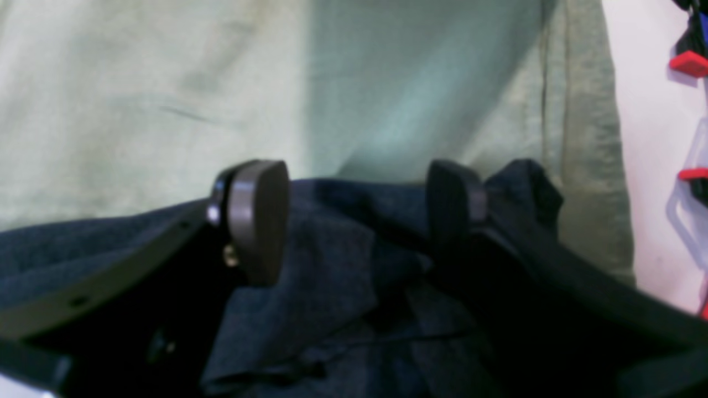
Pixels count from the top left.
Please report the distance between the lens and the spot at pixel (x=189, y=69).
Approximately 15.6 cm.
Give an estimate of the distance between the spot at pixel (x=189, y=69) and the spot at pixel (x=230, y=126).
About 3.6 cm, straight-line.
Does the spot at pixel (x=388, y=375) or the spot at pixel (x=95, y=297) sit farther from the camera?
Looks like the spot at pixel (x=388, y=375).
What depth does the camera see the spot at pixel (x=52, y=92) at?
Roughly 15.0 cm.
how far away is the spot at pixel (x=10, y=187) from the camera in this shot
14.7 cm or so.
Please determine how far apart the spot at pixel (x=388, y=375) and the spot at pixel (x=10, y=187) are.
Somewhere around 20.3 cm.
